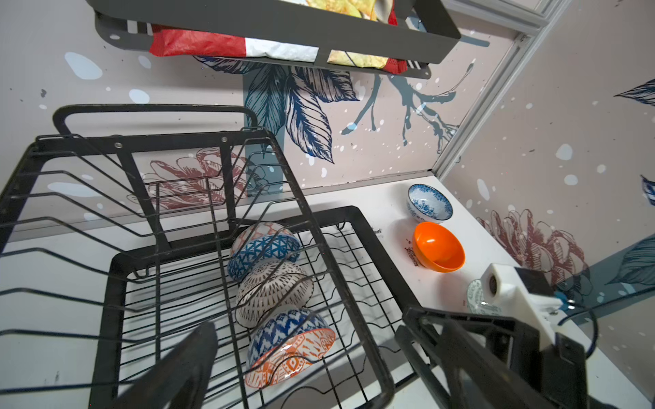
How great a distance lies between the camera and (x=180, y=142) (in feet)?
0.815

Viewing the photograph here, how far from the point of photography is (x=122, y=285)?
33.2 centimetres

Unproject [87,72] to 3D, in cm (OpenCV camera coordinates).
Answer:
(-32.0, -16.0, 30.7)

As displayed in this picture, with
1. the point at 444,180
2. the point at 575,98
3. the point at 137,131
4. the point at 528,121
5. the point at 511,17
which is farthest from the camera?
the point at 444,180

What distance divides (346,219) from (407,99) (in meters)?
0.324

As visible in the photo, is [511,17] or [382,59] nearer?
[382,59]

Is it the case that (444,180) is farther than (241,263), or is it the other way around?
(444,180)

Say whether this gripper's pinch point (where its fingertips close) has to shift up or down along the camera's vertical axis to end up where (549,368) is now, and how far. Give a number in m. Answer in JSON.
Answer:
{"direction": "down", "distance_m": 0.048}

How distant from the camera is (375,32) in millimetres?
255

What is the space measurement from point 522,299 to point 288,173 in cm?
24.0

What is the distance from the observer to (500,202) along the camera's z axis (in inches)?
26.60

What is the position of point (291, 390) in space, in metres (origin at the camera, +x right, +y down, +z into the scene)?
(-0.045, 0.236, 0.302)

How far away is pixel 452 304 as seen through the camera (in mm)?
469

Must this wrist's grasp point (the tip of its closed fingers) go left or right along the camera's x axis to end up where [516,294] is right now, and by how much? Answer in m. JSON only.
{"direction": "right", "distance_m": 0.172}

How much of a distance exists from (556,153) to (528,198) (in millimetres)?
119

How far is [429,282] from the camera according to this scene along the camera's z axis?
0.492 m

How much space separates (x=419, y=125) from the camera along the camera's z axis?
0.656m

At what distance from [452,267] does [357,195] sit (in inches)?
10.68

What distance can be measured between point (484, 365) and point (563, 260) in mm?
739

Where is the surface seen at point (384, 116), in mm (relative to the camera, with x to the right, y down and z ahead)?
(149, -198, 581)

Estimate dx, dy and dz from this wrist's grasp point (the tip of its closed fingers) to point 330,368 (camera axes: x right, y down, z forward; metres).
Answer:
(0.006, 0.177, 0.235)

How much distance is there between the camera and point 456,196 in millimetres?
799

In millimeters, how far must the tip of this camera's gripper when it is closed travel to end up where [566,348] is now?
165

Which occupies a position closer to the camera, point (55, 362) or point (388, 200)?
point (55, 362)

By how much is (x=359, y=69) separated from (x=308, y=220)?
0.672 feet

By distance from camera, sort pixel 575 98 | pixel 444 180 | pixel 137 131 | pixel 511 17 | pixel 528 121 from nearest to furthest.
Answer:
pixel 137 131 < pixel 511 17 < pixel 575 98 < pixel 528 121 < pixel 444 180

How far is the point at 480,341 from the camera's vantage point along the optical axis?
19.1cm
